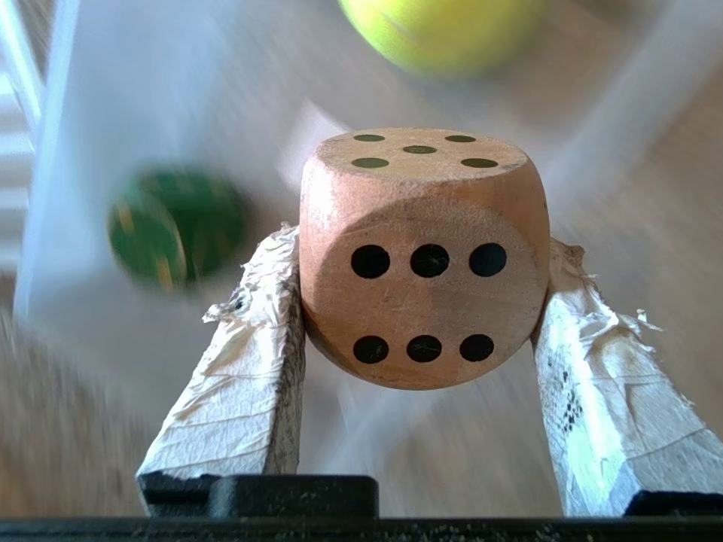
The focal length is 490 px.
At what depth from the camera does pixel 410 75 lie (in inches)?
8.56

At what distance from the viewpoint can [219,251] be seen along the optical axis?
0.770 ft

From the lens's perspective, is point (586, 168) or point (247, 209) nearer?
point (586, 168)

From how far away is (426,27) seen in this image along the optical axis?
15.5cm

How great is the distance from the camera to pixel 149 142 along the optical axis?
0.912ft

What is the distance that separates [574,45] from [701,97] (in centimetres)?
5.3

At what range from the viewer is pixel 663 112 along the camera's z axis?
188 millimetres

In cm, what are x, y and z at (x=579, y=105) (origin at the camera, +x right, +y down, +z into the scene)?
(9.0, -6.8, 19.6)

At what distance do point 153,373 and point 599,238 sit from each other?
0.968 ft

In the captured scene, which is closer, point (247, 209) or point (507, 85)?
point (507, 85)

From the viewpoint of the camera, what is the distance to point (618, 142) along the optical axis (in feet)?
0.646

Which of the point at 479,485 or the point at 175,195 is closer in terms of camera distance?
the point at 175,195

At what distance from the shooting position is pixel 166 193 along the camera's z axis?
0.743ft

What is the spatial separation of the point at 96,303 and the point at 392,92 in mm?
251

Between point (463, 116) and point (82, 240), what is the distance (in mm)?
253

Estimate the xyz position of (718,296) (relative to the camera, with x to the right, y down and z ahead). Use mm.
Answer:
(153, 11, 202)

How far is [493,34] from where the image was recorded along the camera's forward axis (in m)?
0.157

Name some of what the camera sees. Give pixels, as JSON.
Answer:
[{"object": "beige die", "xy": [424, 257]}]
